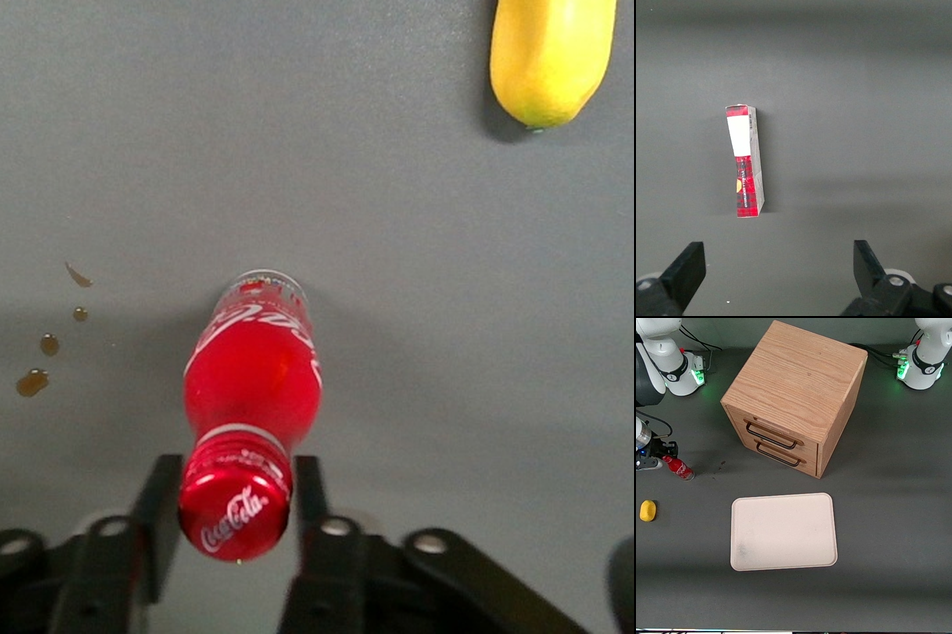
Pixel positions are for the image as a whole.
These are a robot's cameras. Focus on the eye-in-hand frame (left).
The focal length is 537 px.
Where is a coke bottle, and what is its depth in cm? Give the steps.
Location: (252, 385)
Edge pixels: (186, 413), (314, 419)
Span in pixels = √((314 - 186)² + (419 - 413)²) = 128 px
True span ≈ 4.3 cm
Depth = focal length × true span / span in pixels = 537 × 4.3 / 128 = 18.0 cm
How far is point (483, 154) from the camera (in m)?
0.281
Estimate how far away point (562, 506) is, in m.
0.328
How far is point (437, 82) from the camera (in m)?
0.274
